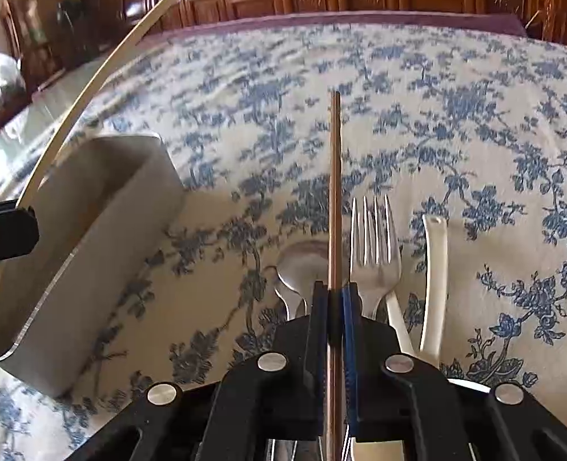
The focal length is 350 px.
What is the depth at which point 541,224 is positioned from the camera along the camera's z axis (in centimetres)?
19.1

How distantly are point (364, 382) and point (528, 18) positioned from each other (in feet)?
4.085

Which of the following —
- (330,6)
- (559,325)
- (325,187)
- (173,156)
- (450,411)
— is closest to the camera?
(450,411)

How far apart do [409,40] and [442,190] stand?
13.70 inches

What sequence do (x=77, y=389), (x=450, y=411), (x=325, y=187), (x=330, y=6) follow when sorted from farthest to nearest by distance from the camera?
(x=330, y=6) → (x=325, y=187) → (x=77, y=389) → (x=450, y=411)

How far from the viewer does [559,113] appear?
0.882 ft

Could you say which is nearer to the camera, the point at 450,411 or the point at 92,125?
the point at 450,411

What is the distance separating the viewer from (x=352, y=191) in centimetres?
25.2

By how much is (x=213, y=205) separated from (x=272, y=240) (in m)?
0.066

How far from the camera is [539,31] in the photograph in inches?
26.44

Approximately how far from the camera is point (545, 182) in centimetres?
21.5

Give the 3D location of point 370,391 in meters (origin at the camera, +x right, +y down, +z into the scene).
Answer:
(0.019, 0.038, 0.074)

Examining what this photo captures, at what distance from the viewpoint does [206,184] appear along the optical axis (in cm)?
29.5

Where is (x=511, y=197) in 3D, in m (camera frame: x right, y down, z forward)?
(0.162, -0.022, 0.214)

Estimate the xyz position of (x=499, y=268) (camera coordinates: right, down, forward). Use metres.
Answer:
(0.127, 0.025, 0.180)

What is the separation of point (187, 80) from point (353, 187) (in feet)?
1.216

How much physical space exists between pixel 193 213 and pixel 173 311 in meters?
0.087

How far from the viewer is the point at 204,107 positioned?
402 millimetres

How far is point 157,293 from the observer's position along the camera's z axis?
8.88 inches

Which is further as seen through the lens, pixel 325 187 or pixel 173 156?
pixel 173 156

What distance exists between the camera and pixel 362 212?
0.774ft

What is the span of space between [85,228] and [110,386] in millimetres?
165

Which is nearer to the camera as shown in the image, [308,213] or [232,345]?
[232,345]
